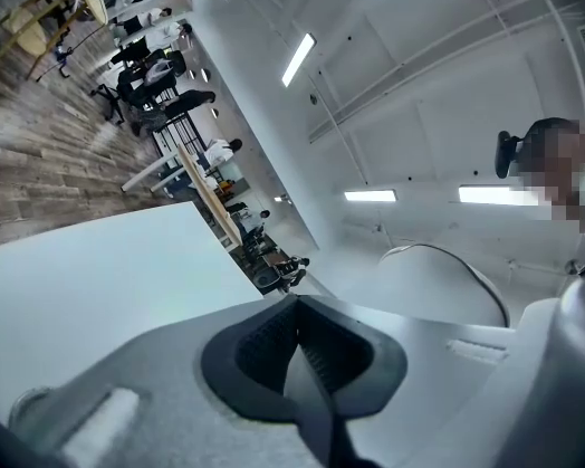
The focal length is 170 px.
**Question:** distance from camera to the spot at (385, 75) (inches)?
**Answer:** About 54.9in from the camera.

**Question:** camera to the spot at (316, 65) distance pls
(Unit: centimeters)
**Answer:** 224.4cm, roughly.

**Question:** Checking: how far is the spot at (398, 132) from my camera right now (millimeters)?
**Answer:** Approximately 1927mm.

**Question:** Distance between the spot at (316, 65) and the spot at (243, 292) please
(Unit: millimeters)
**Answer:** approx 3796mm

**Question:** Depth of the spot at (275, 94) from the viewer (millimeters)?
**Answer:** 3251mm or so.

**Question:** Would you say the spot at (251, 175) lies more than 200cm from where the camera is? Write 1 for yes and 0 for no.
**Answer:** 1

